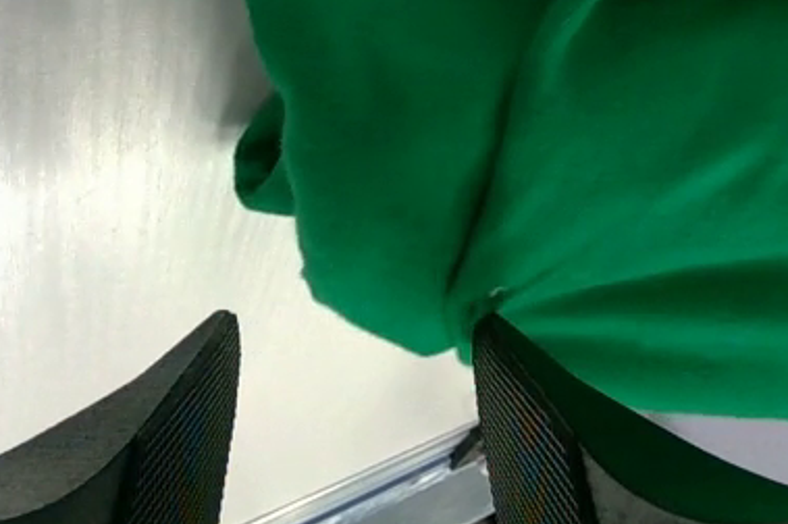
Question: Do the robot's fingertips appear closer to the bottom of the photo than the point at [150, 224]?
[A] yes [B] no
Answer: [A]

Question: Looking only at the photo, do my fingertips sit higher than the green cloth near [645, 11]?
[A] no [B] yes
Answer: [A]

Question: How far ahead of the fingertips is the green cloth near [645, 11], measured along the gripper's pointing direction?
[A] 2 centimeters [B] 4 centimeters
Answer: [B]

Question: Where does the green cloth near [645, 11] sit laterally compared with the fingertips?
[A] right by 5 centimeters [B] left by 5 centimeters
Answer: [A]

